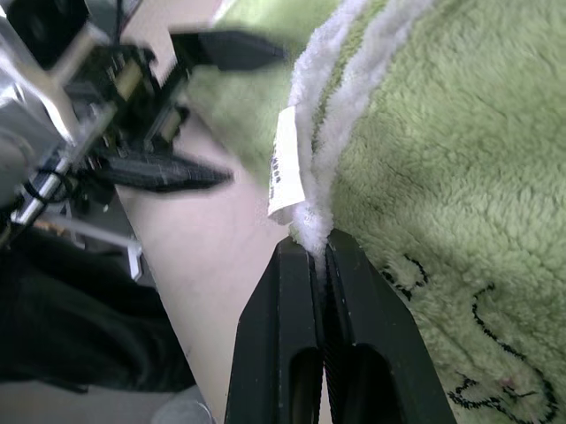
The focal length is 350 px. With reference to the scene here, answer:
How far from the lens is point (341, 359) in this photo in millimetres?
63

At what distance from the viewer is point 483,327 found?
8.4 centimetres

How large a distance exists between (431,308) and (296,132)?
5.8cm

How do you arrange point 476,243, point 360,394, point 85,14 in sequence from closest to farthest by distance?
point 360,394 < point 476,243 < point 85,14

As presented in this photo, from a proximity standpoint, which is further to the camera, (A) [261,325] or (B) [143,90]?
(B) [143,90]

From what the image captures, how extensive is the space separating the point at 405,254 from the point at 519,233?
0.03 meters

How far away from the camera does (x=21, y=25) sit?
0.467 ft

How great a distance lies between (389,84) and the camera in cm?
10.2

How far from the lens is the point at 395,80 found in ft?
0.33

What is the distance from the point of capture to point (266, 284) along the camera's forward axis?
72mm

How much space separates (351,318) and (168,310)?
0.632ft

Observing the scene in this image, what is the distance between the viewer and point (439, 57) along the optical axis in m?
0.10

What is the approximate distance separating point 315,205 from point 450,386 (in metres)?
0.06

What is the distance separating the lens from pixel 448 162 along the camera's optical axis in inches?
3.55

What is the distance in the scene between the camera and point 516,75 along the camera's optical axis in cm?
8.6

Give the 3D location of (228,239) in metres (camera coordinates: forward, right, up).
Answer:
(0.211, -0.030, -0.017)

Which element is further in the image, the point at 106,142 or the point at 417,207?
the point at 106,142

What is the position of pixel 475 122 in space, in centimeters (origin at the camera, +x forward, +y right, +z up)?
(8.8, 5.0, 2.3)

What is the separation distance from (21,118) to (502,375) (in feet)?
0.90

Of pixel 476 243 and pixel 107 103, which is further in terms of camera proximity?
pixel 107 103

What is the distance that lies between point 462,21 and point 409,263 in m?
0.07

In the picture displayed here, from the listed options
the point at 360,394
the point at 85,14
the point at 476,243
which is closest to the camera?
the point at 360,394

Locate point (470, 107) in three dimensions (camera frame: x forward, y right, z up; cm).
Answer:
(8.9, 4.9, 2.7)
